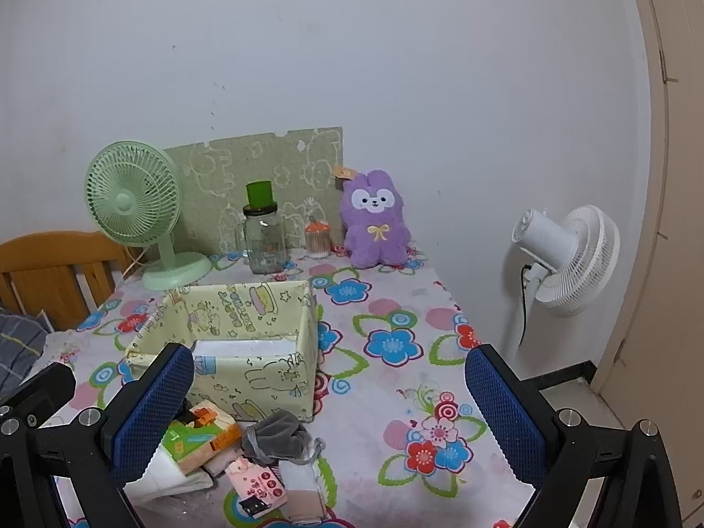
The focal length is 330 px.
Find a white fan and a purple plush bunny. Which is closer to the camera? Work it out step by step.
White fan: at (575, 252), depth ≈ 60.3 cm
Purple plush bunny: at (371, 204), depth ≈ 67.6 cm
Compare the depths: 60.3 < 67.6
Closer to the camera: white fan
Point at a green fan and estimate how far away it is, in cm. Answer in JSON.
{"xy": [134, 199], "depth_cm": 52.4}
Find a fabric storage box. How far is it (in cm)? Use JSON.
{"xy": [255, 341], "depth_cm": 44.4}
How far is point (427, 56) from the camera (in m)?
0.645
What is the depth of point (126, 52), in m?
0.605
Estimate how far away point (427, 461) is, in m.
0.260
